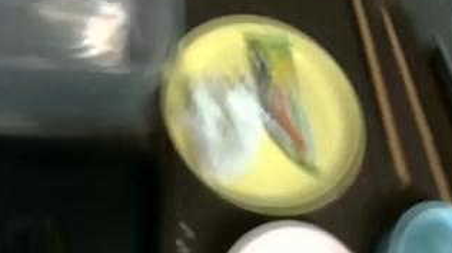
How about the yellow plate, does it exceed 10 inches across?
no
